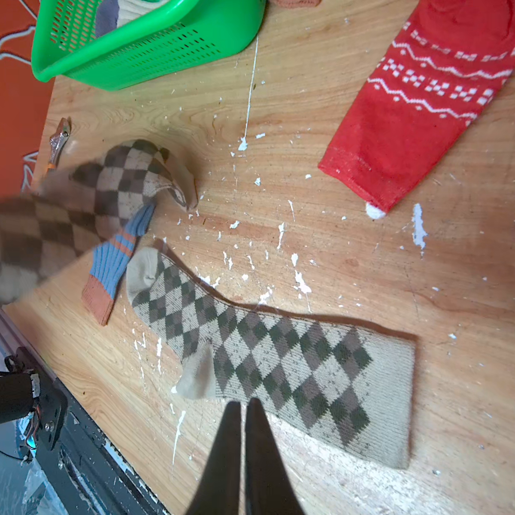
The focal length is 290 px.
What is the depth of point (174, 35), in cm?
28.0
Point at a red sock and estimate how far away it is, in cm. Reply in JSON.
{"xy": [452, 58], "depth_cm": 19.1}
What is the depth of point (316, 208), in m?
0.238
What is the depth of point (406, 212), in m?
0.201
